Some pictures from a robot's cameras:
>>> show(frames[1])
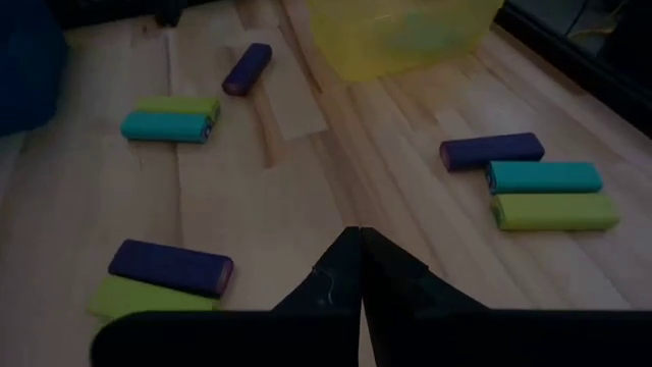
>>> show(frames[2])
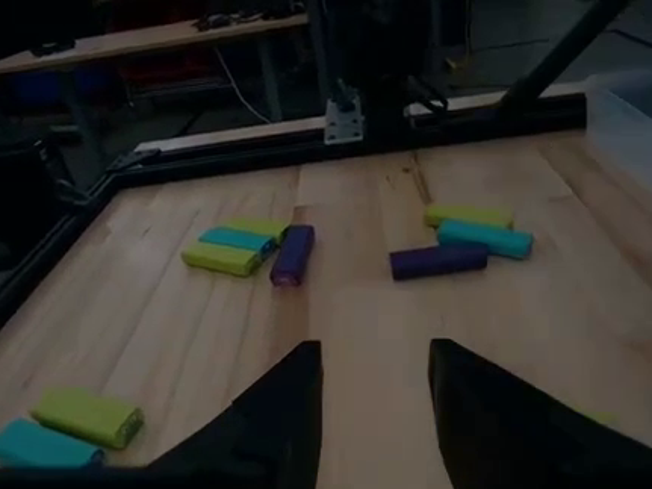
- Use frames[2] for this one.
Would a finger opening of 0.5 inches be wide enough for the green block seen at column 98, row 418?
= No
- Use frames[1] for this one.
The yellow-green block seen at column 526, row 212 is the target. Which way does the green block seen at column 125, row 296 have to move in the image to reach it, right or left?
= right
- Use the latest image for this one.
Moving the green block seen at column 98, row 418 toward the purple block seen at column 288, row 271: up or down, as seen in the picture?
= up
